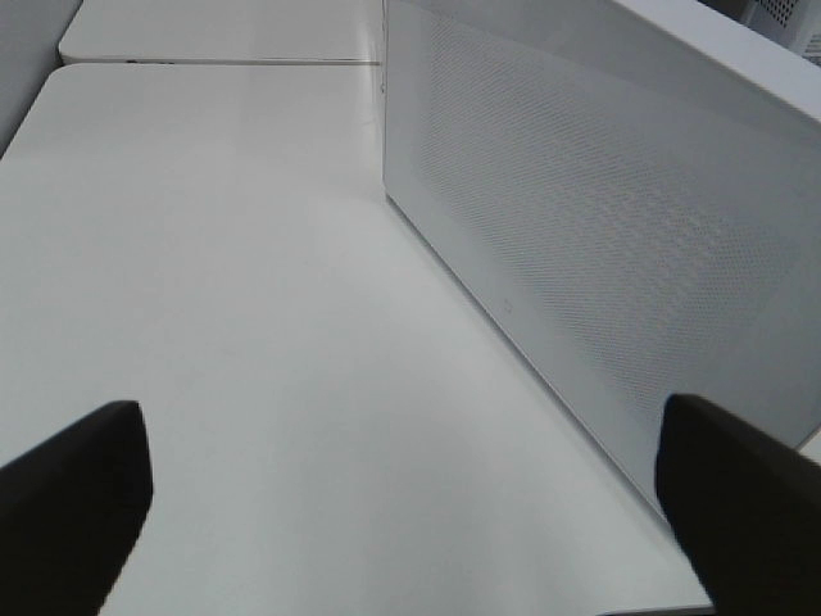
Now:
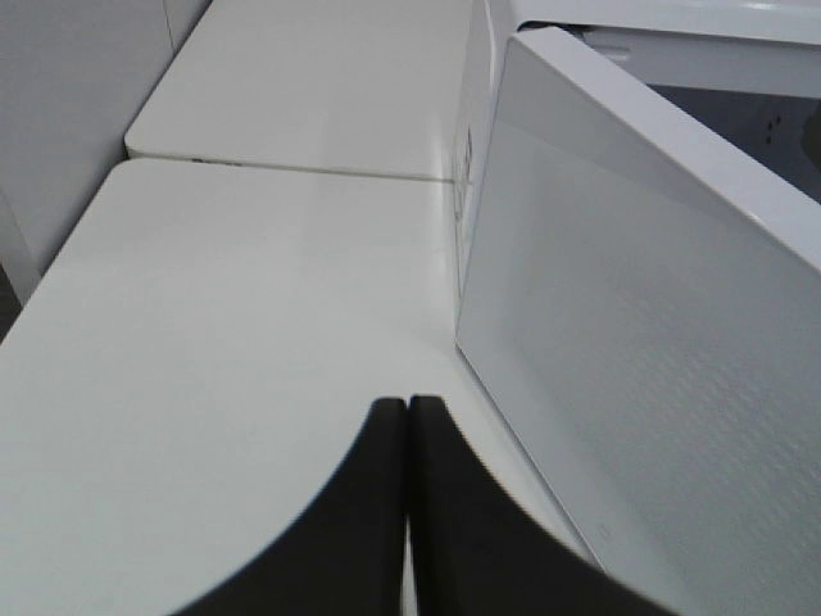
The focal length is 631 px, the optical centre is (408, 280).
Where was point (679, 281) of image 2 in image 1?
[533, 53]
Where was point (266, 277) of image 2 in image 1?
[207, 155]
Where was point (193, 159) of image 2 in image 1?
[127, 61]
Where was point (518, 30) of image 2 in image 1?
out of view
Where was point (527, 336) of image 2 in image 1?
[437, 158]
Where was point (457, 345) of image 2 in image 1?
[386, 194]
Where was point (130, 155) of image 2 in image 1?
[65, 62]
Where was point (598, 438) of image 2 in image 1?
[496, 227]
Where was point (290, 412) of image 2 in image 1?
[239, 259]
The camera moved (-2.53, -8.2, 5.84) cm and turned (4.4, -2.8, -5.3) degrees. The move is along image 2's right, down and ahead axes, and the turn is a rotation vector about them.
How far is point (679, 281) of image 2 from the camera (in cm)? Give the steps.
Match in image 1: (533, 53)
Lens distortion: small
With the camera's turn undone = (533, 53) rotated by (-4.4, 2.8, 5.3) degrees = (580, 118)
Shift in y = 118 - 281 = -163 px
Pixels from centre = 118 - 280 = -162 px
Depth = (focal length * move down - pixels from centre * move ahead) / shift = (631 * (-8.2) - (-162) * 5.84) / (-163) = (-5174.2 - (-946.08)) / (-163) = -4228.12 / (-163) = 25.9 cm
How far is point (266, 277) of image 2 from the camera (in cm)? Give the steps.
Match in image 1: (207, 155)
Lens distortion: small
With the camera's turn undone = (207, 155) rotated by (-4.4, 2.8, 5.3) degrees = (253, 190)
Shift in y = 190 - 277 = -87 px
Pixels from centre = 190 - 280 = -90 px
Depth = (focal length * move down - pixels from centre * move ahead) / shift = (631 * (-8.2) - (-90) * 5.84) / (-87) = (-5174.2 - (-525.6)) / (-87) = -4648.6 / (-87) = 53.4 cm
